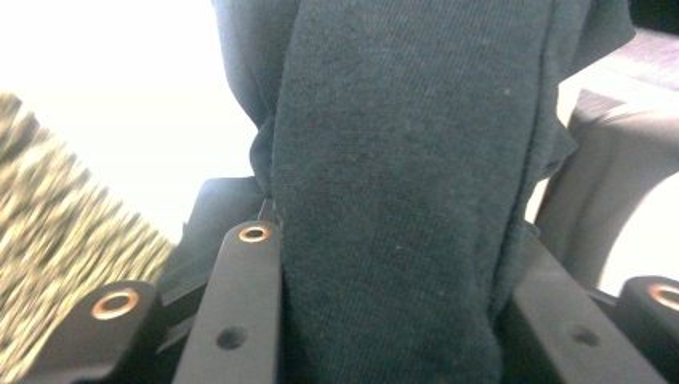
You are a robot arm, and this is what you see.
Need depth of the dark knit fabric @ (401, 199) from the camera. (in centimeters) That's 5.9cm.
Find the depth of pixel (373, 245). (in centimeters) It's about 6.1cm away.
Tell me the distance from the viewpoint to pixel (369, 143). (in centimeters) Estimated at 6.1cm.
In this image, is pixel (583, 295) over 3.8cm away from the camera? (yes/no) yes
